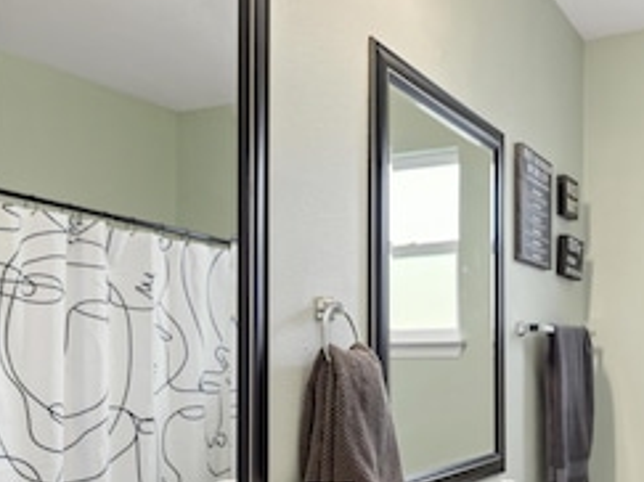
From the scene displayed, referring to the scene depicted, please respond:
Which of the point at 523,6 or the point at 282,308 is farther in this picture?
the point at 523,6

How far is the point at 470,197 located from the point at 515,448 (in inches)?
30.5

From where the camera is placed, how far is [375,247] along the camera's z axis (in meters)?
1.57

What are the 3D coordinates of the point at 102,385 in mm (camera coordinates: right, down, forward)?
(-287, 201, 1076)

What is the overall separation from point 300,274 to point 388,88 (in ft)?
1.69

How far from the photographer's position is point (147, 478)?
1.11m

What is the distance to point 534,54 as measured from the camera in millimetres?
2466

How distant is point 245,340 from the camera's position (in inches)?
49.3

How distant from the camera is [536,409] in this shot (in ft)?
7.63

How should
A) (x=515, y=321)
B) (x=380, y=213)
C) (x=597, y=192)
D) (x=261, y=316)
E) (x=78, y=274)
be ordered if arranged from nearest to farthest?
(x=78, y=274), (x=261, y=316), (x=380, y=213), (x=515, y=321), (x=597, y=192)

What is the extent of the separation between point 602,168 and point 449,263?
1.28 m

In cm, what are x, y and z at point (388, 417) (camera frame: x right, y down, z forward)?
(13, 34, 140)

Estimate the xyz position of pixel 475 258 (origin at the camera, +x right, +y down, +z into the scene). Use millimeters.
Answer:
(420, 48, 1985)

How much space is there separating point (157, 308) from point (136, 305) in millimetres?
35

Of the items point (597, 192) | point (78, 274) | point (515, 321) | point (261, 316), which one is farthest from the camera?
point (597, 192)

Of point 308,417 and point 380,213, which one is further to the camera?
point 380,213

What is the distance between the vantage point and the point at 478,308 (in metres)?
1.99

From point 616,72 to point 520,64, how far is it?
710 mm

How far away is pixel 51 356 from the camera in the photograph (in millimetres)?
1014

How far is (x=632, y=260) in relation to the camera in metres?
2.70

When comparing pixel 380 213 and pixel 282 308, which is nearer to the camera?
pixel 282 308

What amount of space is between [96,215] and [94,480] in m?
0.35

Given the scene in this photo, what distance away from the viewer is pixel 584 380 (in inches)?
97.1
